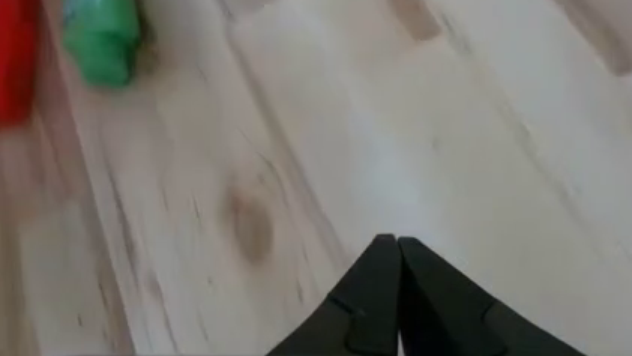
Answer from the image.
Query: Could you check which is nearer to the camera, pixel (x=325, y=320) or pixel (x=337, y=3)?
Result: pixel (x=325, y=320)
Query: What's the distance to pixel (x=587, y=119) from the camera position in inches? Leave out the unit.
Result: 6.7
Query: Depth of pixel (x=437, y=307) from the viewer in inches? Leave out the unit.
Result: 2.8
Query: Estimate the camera's range to pixel (x=231, y=241). (in inches) Leave out the unit.
Result: 7.9
Query: Is pixel (x=189, y=296) nearer than 4.3 inches to the camera or not? Write 1 for yes and 0 for no.
Result: 0
Query: How distant is pixel (x=231, y=241) from pixel (x=337, y=3) in inches? Leave out the unit.
Result: 4.6
